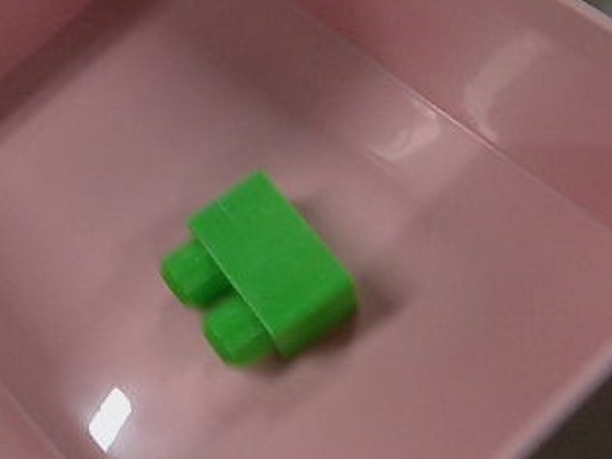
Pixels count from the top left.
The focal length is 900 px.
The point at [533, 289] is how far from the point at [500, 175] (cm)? 5.1cm.
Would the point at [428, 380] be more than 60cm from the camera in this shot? No.
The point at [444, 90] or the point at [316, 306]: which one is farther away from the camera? The point at [444, 90].
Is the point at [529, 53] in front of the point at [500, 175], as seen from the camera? Yes.
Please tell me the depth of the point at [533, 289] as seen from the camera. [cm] 35.9cm.
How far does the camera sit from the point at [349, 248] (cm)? 37.6cm.
